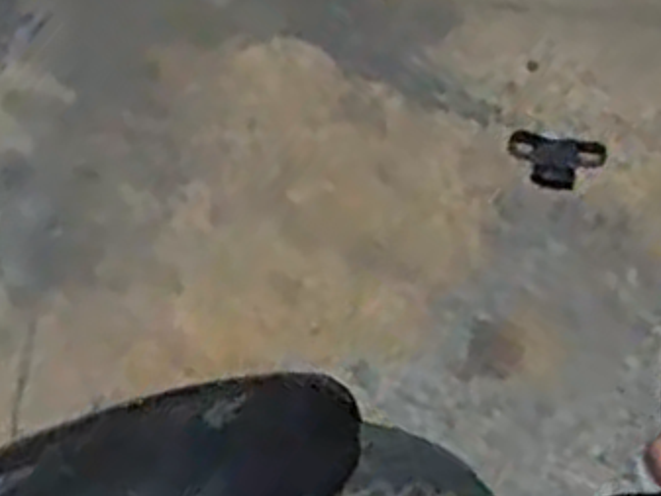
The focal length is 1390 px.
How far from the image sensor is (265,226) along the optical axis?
92.0cm

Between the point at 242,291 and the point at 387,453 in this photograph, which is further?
the point at 242,291

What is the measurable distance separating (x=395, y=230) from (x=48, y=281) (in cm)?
23.0

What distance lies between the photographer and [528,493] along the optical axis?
2.802ft

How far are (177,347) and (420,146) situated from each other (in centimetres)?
21.0

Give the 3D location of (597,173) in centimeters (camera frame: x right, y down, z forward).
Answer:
(17.7, -4.9, 91.4)

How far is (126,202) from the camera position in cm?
93.4

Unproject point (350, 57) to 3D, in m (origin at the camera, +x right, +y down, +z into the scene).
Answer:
(0.014, -0.129, 0.949)

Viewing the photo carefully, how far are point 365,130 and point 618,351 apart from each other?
22.5 centimetres

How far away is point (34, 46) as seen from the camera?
0.959 metres

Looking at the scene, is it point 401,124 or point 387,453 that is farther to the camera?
point 401,124

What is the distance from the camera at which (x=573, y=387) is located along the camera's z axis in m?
0.871

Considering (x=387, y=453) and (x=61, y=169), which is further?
(x=61, y=169)

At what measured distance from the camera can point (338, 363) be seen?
88.4cm

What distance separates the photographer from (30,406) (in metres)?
0.897

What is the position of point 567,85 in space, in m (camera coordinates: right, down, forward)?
(0.161, -0.110, 0.935)

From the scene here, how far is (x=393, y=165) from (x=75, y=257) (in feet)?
0.717

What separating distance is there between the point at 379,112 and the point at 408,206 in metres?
0.071

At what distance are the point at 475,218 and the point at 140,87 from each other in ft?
0.805

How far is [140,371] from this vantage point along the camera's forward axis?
0.900 metres

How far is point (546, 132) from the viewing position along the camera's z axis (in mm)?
928
